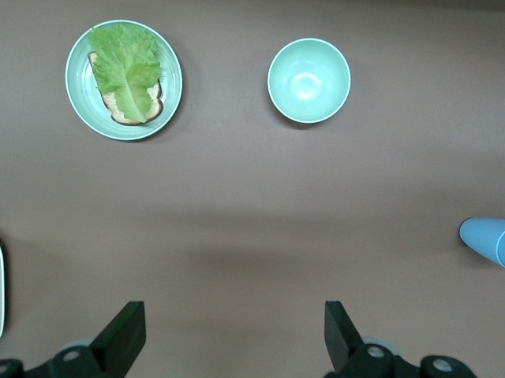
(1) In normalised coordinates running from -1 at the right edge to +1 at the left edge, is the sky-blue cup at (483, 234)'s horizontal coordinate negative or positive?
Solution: negative
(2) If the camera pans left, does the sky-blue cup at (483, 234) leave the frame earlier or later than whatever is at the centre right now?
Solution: earlier
